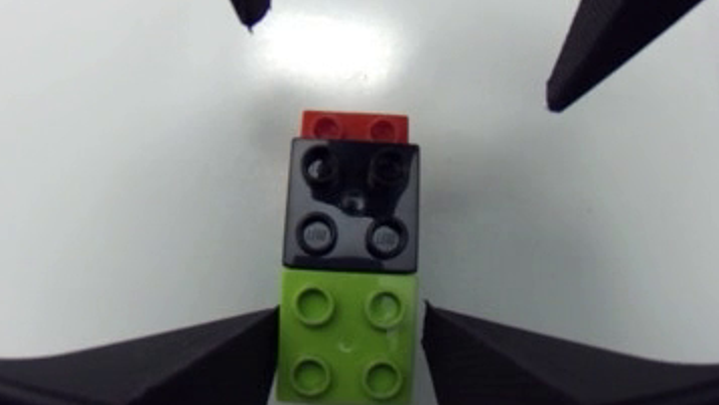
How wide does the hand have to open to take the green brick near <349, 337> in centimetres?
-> 2.8 cm
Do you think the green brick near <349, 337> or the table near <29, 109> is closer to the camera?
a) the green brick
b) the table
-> a)
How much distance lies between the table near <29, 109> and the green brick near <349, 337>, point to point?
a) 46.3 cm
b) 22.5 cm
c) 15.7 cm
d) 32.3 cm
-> c)
